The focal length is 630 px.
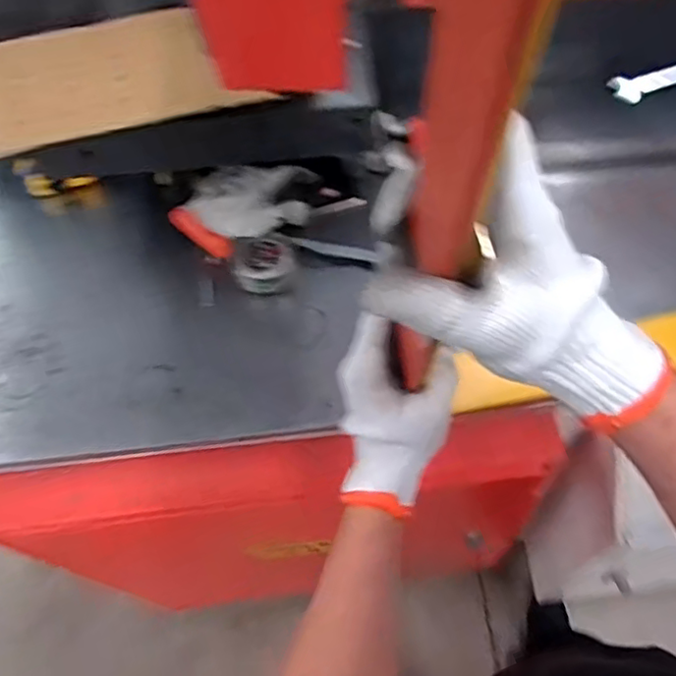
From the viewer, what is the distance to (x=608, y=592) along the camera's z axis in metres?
0.97

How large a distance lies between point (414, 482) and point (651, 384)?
20.3 cm

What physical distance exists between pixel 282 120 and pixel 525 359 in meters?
0.49

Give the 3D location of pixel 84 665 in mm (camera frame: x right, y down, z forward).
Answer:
(-516, 681, 1336)

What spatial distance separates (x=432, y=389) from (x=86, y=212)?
23.47 inches

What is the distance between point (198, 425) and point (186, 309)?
0.433 ft

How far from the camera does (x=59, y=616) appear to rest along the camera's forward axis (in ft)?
4.79

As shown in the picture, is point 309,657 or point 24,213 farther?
point 24,213

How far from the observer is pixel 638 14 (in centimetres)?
80.3

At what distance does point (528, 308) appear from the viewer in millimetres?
258

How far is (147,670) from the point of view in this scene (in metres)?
1.37

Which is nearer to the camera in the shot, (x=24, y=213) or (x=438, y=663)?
(x=24, y=213)

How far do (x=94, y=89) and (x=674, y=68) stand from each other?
2.404 feet

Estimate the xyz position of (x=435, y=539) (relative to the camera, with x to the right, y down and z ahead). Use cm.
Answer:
(22.4, 46.1, 137.8)

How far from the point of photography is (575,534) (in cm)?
117.4

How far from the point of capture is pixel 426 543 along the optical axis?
4.491ft

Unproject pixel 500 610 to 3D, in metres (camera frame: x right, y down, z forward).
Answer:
(0.366, 0.616, 1.334)

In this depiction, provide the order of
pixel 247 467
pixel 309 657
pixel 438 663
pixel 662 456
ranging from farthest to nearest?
pixel 438 663 > pixel 247 467 > pixel 309 657 > pixel 662 456

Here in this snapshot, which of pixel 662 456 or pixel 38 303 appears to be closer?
pixel 662 456

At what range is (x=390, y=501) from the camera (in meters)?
0.43

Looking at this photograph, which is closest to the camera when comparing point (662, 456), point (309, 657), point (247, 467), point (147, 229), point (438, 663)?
point (662, 456)

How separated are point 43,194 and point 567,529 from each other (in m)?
1.04

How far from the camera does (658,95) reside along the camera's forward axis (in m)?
0.86
